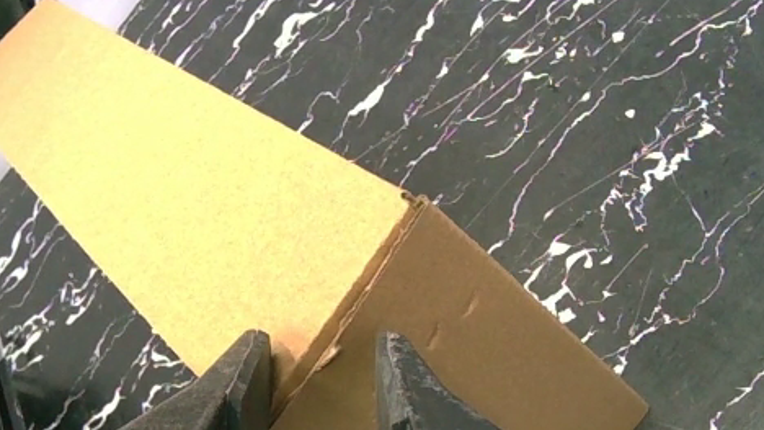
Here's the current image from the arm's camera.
1. How far is the fingertip position from the cardboard at (245, 236)?
1.4 in
